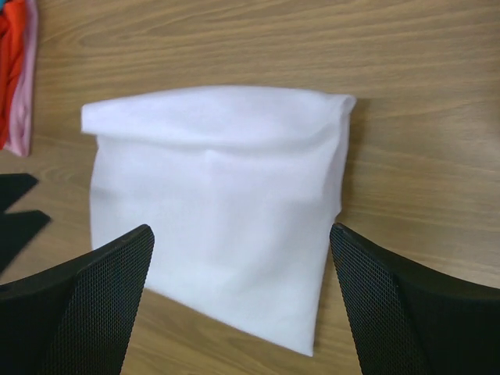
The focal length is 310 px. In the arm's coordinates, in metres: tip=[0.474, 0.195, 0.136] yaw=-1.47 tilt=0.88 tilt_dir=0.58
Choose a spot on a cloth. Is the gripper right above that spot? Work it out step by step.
Cloth: pixel (231, 169)
Where the gripper would land: (308, 201)
Error right in the picture ≈ -0.064 m
Error up in the picture ≈ 0.023 m
Picture right, in the arm's axes = (cos(yaw), sin(yaw)) = (cos(-1.47), sin(-1.47)) = (0.101, -0.995)
Picture up, in the arm's axes = (-sin(yaw), cos(yaw)) = (0.995, 0.101)
Move = error right × picture right + error up × picture up = -0.064 × (0.101, -0.995) + 0.023 × (0.995, 0.101) = (0.016, 0.066) m
Goal = tip + move = (0.474, 0.195) + (0.016, 0.066) = (0.490, 0.261) m
Distance to move = √(0.016² + 0.066²) = 0.068 m
Lined up (within 0.02 m)? 0.068 ≥ 0.02, so no
